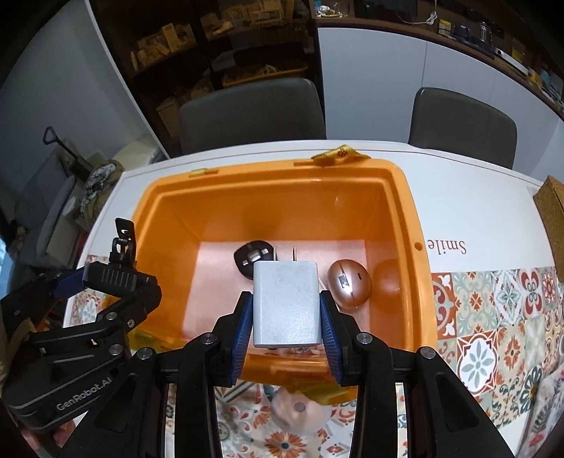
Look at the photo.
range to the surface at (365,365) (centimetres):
6.5
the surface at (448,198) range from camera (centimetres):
32.0
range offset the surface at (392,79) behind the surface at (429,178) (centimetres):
20.3
